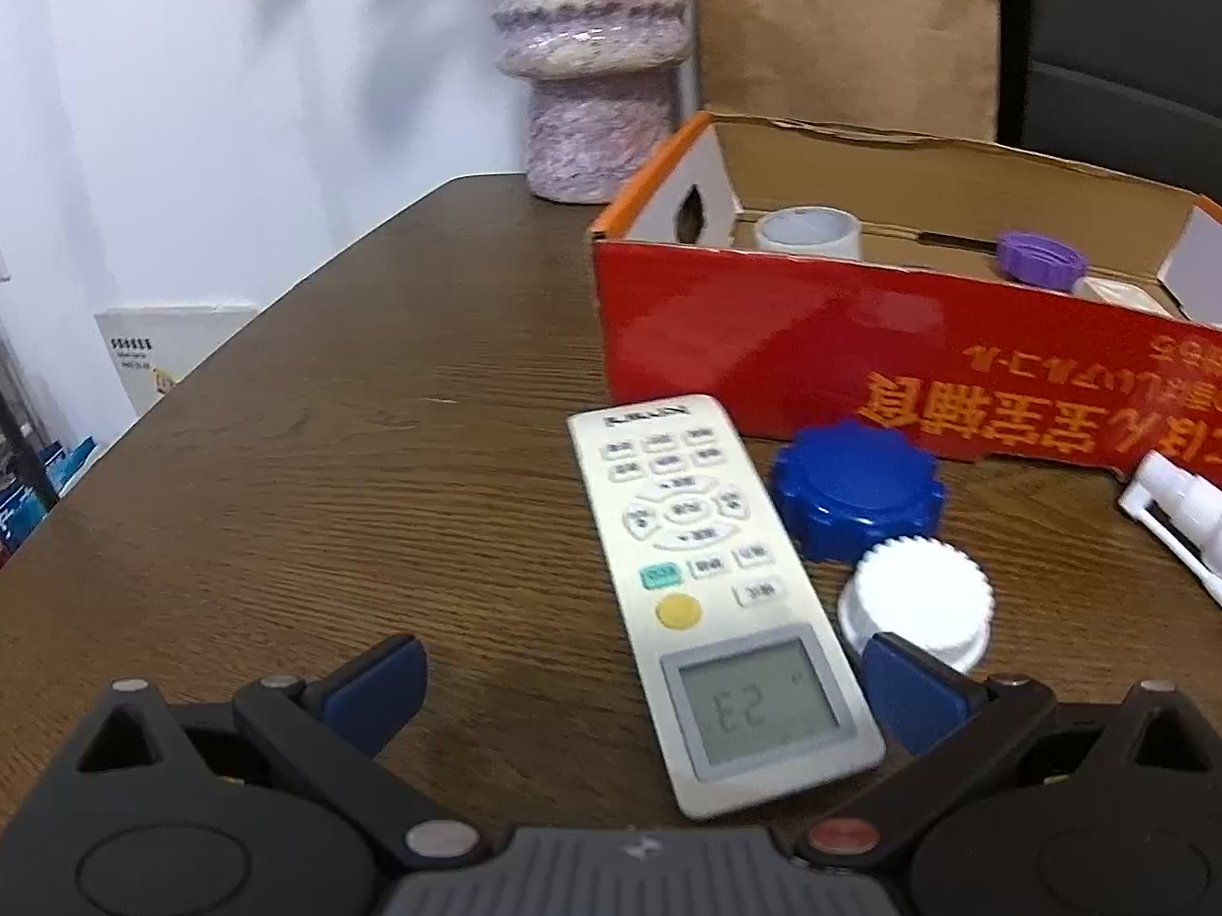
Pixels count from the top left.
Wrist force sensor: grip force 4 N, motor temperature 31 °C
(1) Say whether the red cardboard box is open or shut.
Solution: open
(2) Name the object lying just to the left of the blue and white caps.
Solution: a white remote control
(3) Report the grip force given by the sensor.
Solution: 4 N
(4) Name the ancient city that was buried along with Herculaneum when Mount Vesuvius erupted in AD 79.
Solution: The city was Pompeii.
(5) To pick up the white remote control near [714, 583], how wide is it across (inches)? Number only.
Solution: 1.9
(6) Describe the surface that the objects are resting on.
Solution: They are on a dark brown wooden table.
